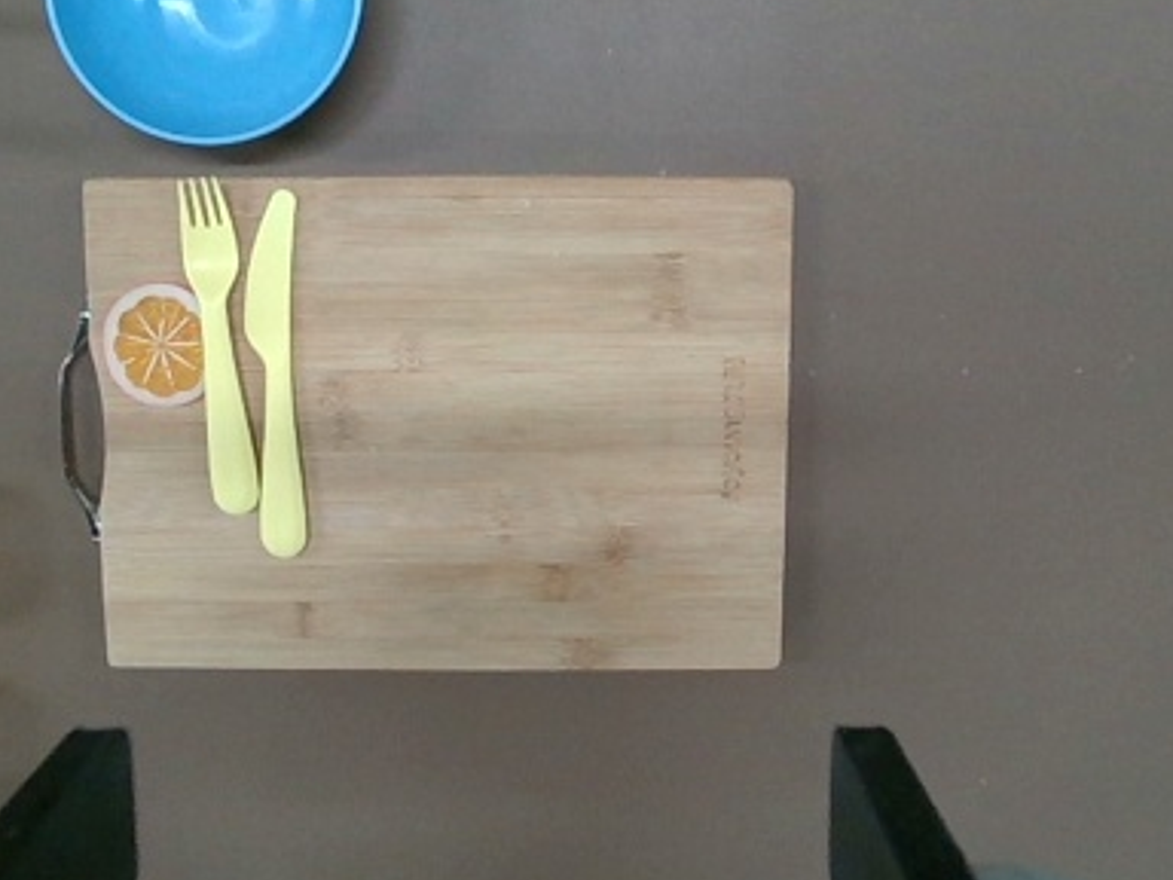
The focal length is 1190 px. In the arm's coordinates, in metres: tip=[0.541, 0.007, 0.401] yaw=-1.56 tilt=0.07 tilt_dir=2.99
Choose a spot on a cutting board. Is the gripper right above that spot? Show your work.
Cutting board: at (545, 362)
Going straight down, the gripper lands at: (547, 309)
Error right in the picture ~ -0.001 m
Error up in the picture ~ -0.025 m
Picture right, in the arm's axes = (cos(yaw), sin(yaw)) = (cos(-1.56), sin(-1.56)) = (0.011, -1.000)
Picture up, in the arm's axes = (-sin(yaw), cos(yaw)) = (1.000, 0.011)
Move = error right * picture right + error up * picture up = -0.001 * (0.011, -1.000) + (-0.025) * (1.000, 0.011) = (-0.025, 0.001) m
Goal = tip + move = (0.541, 0.007) + (-0.025, 0.001) = (0.516, 0.008) m
Length of the move = sqrt((-0.025)**2 + 0.001**2) = 0.025 m
Lined up (within 0.02 m)? 0.025 >= 0.02, so no
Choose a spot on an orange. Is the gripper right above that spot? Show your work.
Orange: at (154, 331)
Going straight down, the gripper lands at: (547, 309)
Error right in the picture ~ -0.184 m
Error up in the picture ~ -0.007 m
Picture right, in the arm's axes = (cos(yaw), sin(yaw)) = (cos(-1.56), sin(-1.56)) = (0.011, -1.000)
Picture up, in the arm's axes = (-sin(yaw), cos(yaw)) = (1.000, 0.011)
Move = error right * picture right + error up * picture up = -0.184 * (0.011, -1.000) + (-0.007) * (1.000, 0.011) = (-0.009, 0.184) m
Goal = tip + move = (0.541, 0.007) + (-0.009, 0.184) = (0.532, 0.191) m
Length of the move = sqrt((-0.009)**2 + 0.184**2) = 0.184 m
Lined up (within 0.02 m)? 0.184 >= 0.02, so no
